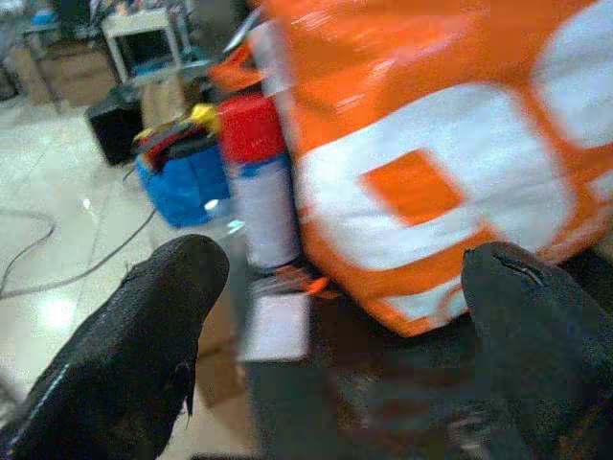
Question: distance camera the spot at <392, 39>
In inches, please. Number only.
Answer: 10.2

Question: Tell which is farther away: the spot at <321, 73> or the spot at <133, 274>.
Answer: spot at <321, 73>

Question: what depth is the spot at <494, 362> at
In inches, please. Number only.
Answer: 3.2

Question: Between the spot at <384, 336> and the spot at <483, 90>, which is at greater depth?
Answer: spot at <384, 336>

Question: Estimate how far from the lens the spot at <297, 351> is. In inches, please. Number only.
Answer: 15.7

